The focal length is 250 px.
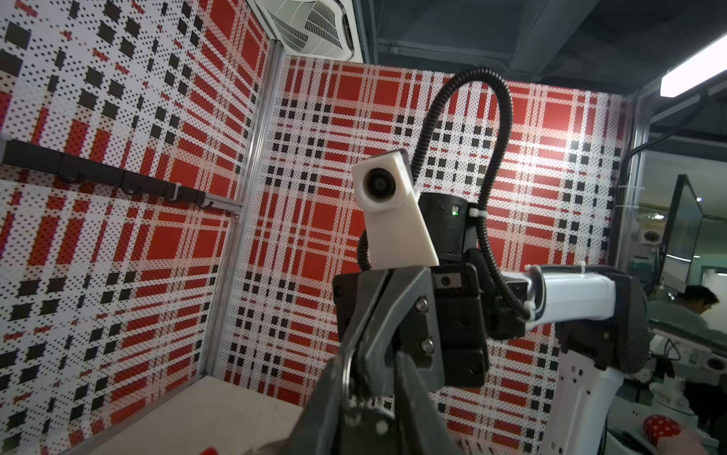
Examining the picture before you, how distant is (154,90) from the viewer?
0.48 meters

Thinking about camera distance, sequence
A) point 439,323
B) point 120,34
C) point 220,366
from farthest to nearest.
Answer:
point 220,366
point 120,34
point 439,323

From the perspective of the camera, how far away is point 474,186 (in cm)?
70.8

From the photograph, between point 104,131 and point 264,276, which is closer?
point 104,131

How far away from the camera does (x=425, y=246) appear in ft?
0.57

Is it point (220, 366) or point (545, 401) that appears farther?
point (220, 366)

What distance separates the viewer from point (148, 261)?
0.55 meters

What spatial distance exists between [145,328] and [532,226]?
0.97 meters

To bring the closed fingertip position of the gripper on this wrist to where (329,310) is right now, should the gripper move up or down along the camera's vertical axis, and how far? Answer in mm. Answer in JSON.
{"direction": "down", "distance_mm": 180}

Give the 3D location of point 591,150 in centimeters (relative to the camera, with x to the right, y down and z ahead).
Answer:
(59.1, -18.5, 67.9)

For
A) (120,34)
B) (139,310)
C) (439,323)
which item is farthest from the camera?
(139,310)

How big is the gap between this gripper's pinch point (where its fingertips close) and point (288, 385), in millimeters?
783

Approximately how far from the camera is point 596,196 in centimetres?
67.0

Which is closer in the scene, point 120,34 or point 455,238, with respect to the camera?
point 455,238

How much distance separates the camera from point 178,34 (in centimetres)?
50.0

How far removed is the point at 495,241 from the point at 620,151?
391mm

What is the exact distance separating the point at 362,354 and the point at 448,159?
0.70 metres

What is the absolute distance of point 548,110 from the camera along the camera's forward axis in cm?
70.0

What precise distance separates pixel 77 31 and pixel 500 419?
1087 millimetres

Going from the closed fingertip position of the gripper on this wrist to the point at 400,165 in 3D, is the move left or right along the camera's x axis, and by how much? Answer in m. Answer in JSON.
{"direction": "right", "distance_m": 0.021}

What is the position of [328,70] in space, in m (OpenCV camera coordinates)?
(-0.125, -0.443, 0.786)

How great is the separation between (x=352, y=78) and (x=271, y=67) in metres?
0.25

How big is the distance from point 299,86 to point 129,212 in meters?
0.55

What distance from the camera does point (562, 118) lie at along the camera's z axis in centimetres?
69.4

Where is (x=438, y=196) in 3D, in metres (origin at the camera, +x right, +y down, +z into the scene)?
(0.066, -0.025, 0.242)

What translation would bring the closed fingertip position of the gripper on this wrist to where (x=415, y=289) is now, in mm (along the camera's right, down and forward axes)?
(26, -18, 45)

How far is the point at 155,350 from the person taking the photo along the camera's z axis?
602mm
